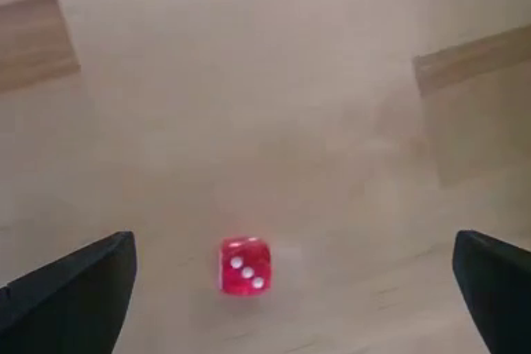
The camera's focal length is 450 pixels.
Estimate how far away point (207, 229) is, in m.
0.13
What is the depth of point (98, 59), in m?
0.12
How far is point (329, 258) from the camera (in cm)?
13.7
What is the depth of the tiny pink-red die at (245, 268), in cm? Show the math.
Real size ≈ 1.7 cm
Opposite edges: (245, 236), (245, 295)
Apparent size = 295 - 236 = 59 px
Depth = focal length × real size / apparent size = 450 × 1.7 / 59 = 13.0 cm
